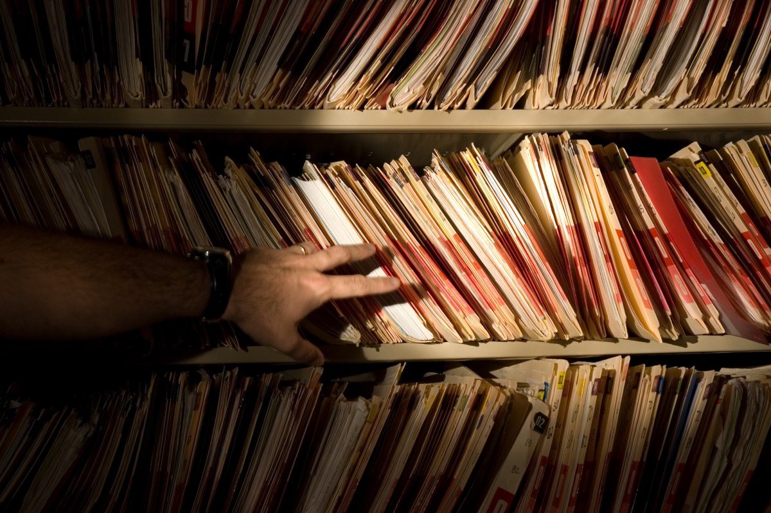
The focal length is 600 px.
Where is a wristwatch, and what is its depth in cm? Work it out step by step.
Position in the image: (217, 278)
Opposite edges: (212, 247), (219, 317)
Size in the image = sqrt((219 - 212)**2 + (317 - 247)**2) = 70 px
Actual size ~ 7.0 cm
Depth = focal length * actual size / size in the image = 600 * 7.0 / 70 = 60.0 cm
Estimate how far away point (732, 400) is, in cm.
71.5
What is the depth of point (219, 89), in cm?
63.3
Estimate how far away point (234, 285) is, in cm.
59.5
